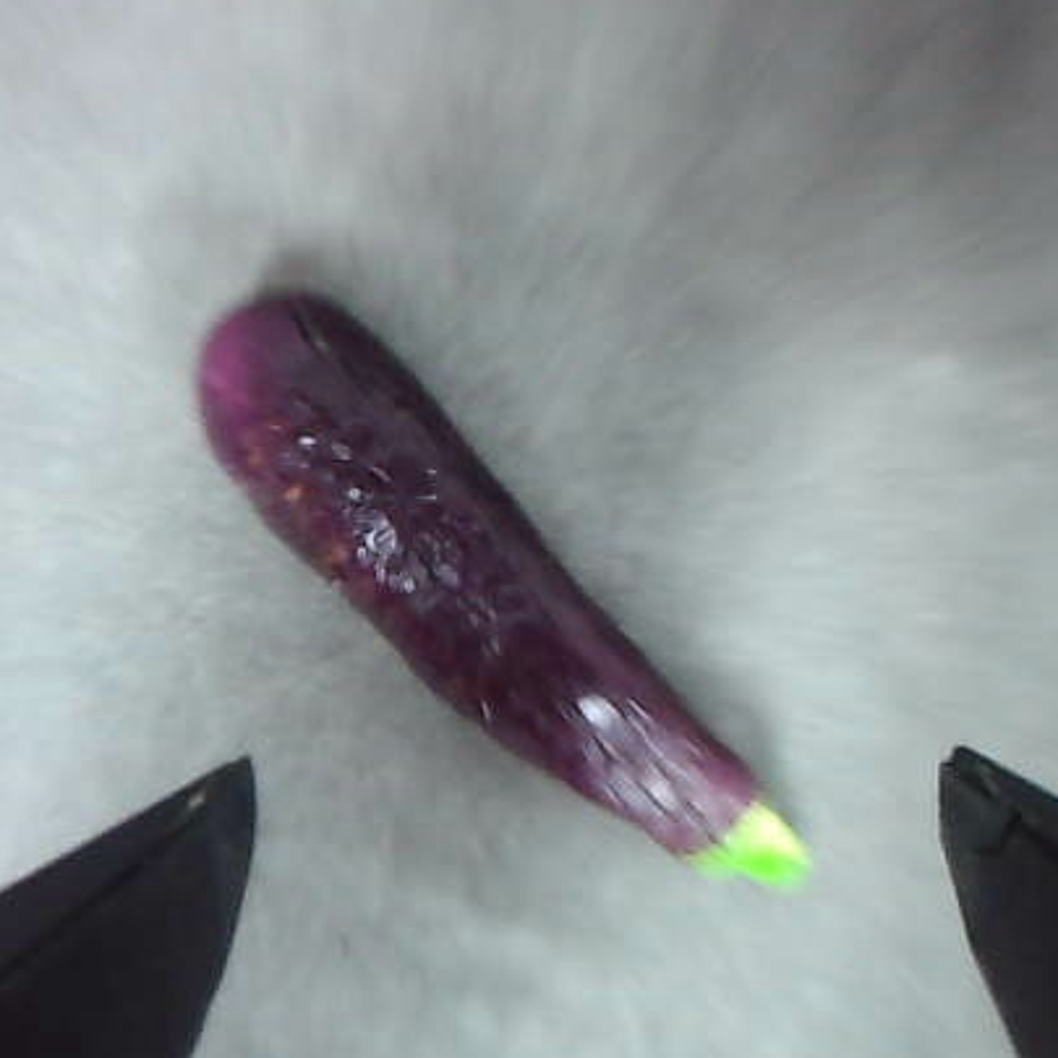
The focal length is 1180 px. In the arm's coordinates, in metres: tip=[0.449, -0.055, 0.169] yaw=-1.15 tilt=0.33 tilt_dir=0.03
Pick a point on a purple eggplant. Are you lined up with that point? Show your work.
Purple eggplant: at (463, 602)
Going straight down, the gripper lands at: (533, 655)
Offset right in the picture ≈ -0.014 m
Offset up in the picture ≈ 0.012 m
Picture right, in the arm's axes = (cos(yaw), sin(yaw)) = (cos(-1.15), sin(-1.15)) = (0.408, -0.913)
Picture up, in the arm's axes = (-sin(yaw), cos(yaw)) = (0.913, 0.408)
Move = offset right * picture right + offset up * picture up = -0.014 * (0.408, -0.913) + 0.012 * (0.913, 0.408) = (0.005, 0.018) m
New position = tip + move = (0.449, -0.055) + (0.005, 0.018) = (0.454, -0.037) m
Distance to move = sqrt(0.005^2 + 0.018^2) = 0.019 m
Lined up (within 0.02 m)? 0.019 < 0.02, so yes
